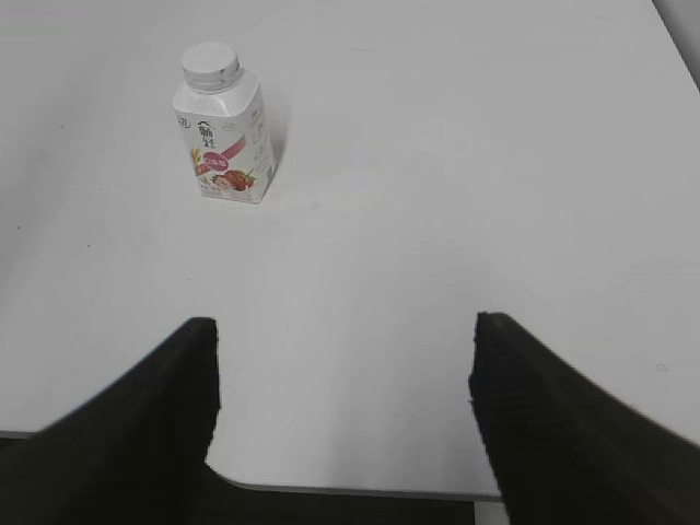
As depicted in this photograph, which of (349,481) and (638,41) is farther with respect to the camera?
(638,41)

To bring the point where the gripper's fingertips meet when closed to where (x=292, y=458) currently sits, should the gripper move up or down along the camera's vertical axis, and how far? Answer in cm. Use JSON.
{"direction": "down", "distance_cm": 11.0}

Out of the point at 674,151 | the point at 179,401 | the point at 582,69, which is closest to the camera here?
the point at 179,401

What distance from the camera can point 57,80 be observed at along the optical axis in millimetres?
575

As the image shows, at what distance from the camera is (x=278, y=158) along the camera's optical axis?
0.495 meters

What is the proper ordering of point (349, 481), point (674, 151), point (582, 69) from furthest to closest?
point (582, 69)
point (674, 151)
point (349, 481)

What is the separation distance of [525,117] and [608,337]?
232 millimetres

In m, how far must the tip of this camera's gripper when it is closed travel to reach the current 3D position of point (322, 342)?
0.267

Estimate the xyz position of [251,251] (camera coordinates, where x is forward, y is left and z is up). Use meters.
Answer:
(0.434, 0.082, -0.007)

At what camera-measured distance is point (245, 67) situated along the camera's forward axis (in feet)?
1.899

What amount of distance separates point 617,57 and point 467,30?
15.9cm

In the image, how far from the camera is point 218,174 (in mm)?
433

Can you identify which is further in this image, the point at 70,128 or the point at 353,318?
the point at 70,128

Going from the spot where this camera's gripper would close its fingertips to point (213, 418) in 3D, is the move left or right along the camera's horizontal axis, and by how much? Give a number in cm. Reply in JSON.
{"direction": "left", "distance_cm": 2.9}

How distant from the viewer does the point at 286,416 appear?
353 mm

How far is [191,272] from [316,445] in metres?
0.168

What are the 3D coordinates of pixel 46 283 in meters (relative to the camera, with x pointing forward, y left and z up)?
(0.421, 0.238, -0.032)

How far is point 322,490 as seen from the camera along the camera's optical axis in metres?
0.328

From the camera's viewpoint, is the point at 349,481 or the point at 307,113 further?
the point at 307,113

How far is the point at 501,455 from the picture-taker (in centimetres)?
10.5

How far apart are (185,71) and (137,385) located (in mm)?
325

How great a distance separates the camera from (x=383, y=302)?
15.77 inches

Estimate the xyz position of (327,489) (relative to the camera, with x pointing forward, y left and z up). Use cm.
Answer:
(32.7, 1.5, -15.0)

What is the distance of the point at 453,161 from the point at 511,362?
1.329 feet

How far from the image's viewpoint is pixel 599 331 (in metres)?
0.381

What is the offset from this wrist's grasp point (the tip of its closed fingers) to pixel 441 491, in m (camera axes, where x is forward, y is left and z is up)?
(0.202, -0.054, -0.123)

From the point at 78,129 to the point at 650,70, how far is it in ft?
1.883
